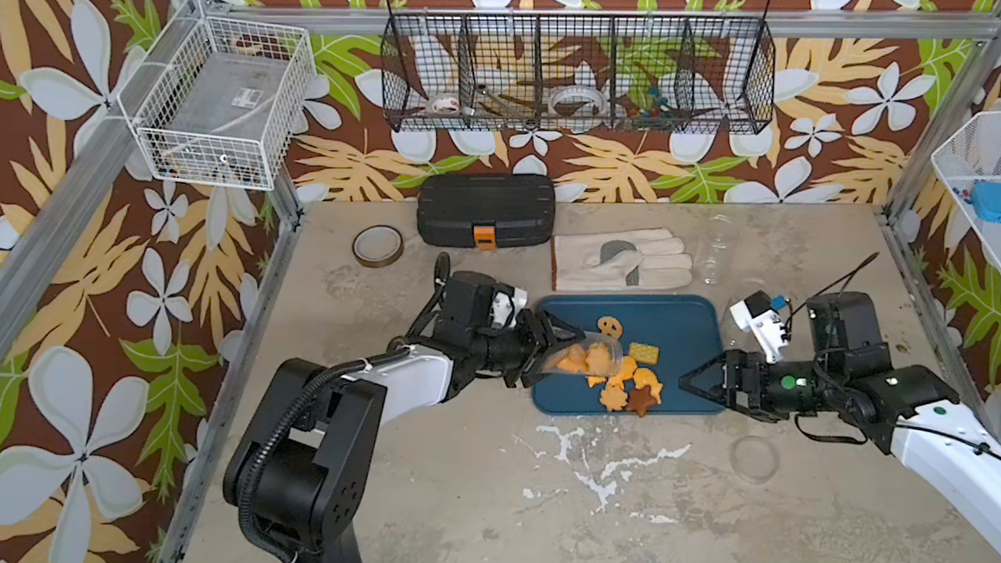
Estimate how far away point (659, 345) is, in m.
1.026
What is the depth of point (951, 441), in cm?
53.1
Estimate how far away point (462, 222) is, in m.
1.132
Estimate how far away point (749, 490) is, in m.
0.892
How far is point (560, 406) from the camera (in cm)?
95.6
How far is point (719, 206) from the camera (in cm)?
126.2
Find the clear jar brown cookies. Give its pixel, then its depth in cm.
(714, 256), 111.5 cm
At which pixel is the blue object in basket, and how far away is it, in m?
(995, 202), 0.878 m
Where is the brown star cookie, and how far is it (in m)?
(643, 400), 0.954 m
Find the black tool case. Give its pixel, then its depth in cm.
(477, 211), 115.6 cm
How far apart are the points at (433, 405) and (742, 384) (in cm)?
34.3
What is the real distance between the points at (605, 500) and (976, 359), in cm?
67.7
